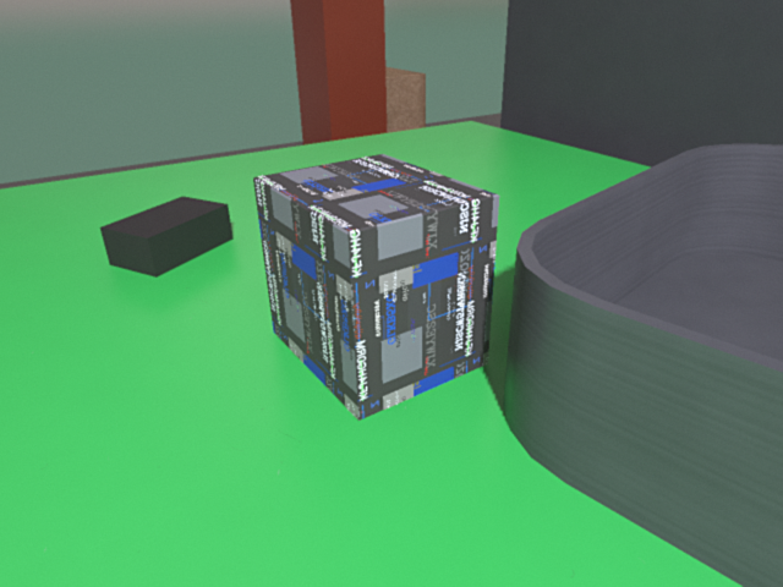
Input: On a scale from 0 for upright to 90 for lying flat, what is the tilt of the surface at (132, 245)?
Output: 0°
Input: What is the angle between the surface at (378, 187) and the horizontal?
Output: 0°
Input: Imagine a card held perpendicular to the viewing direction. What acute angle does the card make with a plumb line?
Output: 27°
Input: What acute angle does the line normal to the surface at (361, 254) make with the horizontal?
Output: 0°
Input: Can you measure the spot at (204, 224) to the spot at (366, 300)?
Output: 24.8 cm
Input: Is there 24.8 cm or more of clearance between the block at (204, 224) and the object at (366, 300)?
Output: no
